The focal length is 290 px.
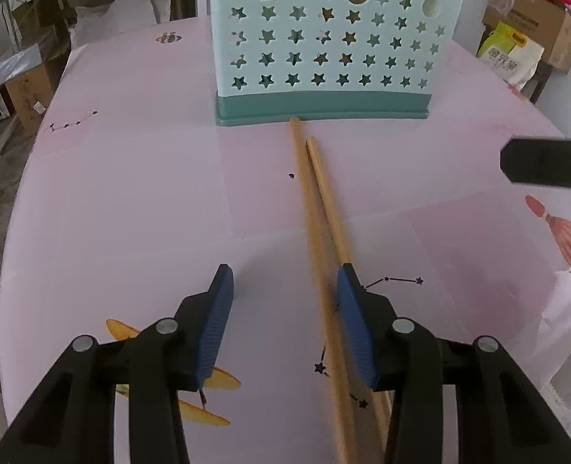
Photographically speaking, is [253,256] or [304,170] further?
[304,170]

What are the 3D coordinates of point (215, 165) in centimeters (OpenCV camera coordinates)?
(-4.3, -4.1, 17.5)

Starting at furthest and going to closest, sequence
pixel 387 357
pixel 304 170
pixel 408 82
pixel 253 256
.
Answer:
pixel 408 82 → pixel 304 170 → pixel 253 256 → pixel 387 357

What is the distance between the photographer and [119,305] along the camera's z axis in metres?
0.119

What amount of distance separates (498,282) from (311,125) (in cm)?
16.7

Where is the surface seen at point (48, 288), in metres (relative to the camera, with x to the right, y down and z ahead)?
(-0.128, 0.035, 0.118)

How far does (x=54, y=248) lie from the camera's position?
0.432 feet

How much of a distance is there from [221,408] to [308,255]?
8.2 cm

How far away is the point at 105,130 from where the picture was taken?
19.3 centimetres

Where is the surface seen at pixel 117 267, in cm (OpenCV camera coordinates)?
(-8.5, 2.0, 13.0)

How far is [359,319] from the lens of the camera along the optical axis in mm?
86

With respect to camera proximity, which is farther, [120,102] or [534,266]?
[120,102]

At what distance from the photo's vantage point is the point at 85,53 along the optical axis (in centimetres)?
30.7

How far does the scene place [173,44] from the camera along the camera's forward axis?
301 mm

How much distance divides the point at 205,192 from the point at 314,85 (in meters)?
0.106

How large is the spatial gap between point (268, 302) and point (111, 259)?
0.084m

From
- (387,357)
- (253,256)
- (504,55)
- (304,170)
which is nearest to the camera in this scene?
(387,357)

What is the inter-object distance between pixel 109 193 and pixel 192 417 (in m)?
0.136

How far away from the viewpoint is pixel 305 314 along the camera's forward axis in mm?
126

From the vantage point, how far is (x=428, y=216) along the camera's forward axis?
16.1 centimetres

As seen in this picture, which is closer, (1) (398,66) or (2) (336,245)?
(2) (336,245)

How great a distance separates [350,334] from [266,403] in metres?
0.045

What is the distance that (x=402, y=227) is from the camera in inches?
6.12
